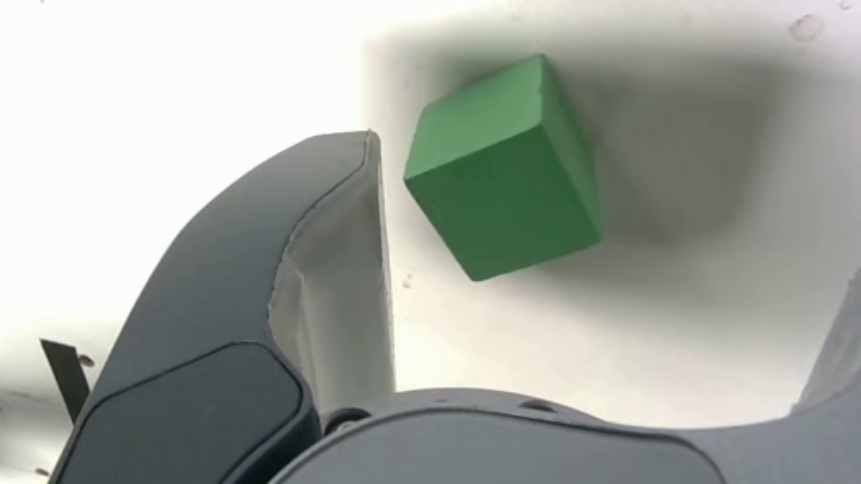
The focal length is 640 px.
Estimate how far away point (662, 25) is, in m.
0.170
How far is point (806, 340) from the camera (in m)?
0.222
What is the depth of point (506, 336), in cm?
25.2
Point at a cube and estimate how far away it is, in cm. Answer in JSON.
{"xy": [498, 170], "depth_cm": 16.1}
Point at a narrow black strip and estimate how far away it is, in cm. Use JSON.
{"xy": [61, 355], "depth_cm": 32.8}
